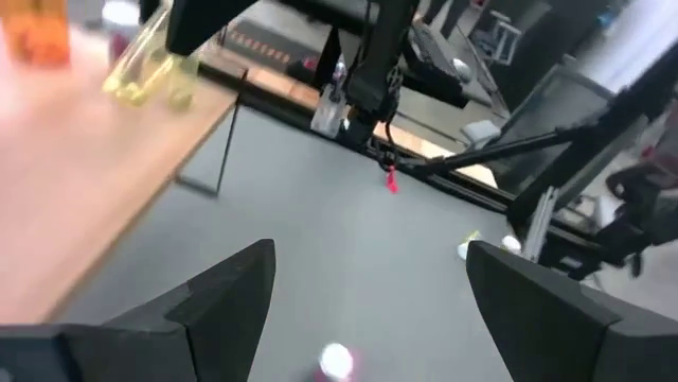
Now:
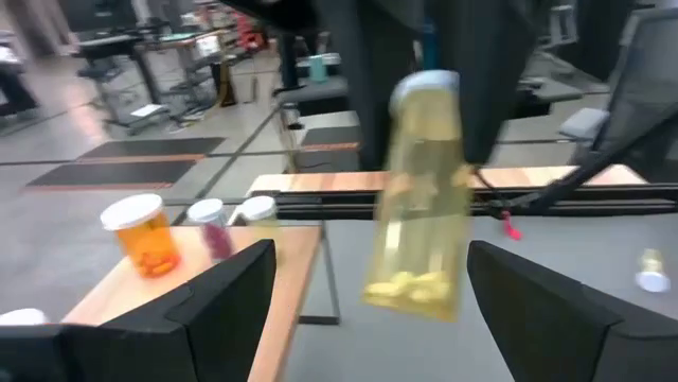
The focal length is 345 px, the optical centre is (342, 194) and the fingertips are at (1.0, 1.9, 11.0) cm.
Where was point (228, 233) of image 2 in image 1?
[139, 58]
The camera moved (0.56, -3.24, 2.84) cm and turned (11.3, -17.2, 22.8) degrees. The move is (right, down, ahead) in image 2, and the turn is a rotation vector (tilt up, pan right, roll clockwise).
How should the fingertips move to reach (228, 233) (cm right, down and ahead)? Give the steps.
Same point in image 1: (139, 58)
Lens distortion: small
Without the rotation = (139, 58) rotated by (-11.3, 17.2, -22.8) degrees = (245, 198)
Shift in y = 198 - 233 = -35 px
Pixels from centre = 198 - 194 = 4 px
Depth = (focal length * move down - pixels from centre * move ahead) / shift = (345 * (-3.24) - 4 * 2.84) / (-35) = (-1117.8 - 11.36) / (-35) = -1129.16 / (-35) = 32.3 cm
Right of the camera = (x - centre x) * depth / focal length = (228 - 342) * 32.3 / 345 = -10.7 cm
Down from the camera = (y - centre y) * depth / focal length = (233 - 194) * 32.3 / 345 = 3.7 cm
Offset = (right, down, depth) - fingertips = (-10.7, 3.7, 32.3) - (1.0, 1.9, 11.0) = (-11.7, 1.8, 21.3) cm
Between the fingers? no
